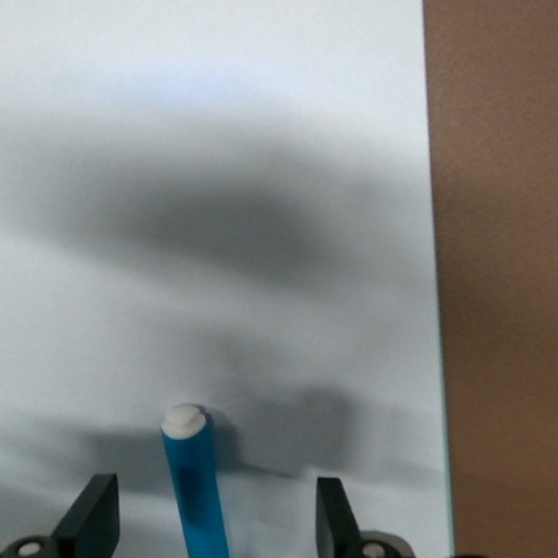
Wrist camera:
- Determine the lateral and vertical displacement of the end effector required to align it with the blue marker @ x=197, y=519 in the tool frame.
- 9 millimetres left, 13 millimetres down
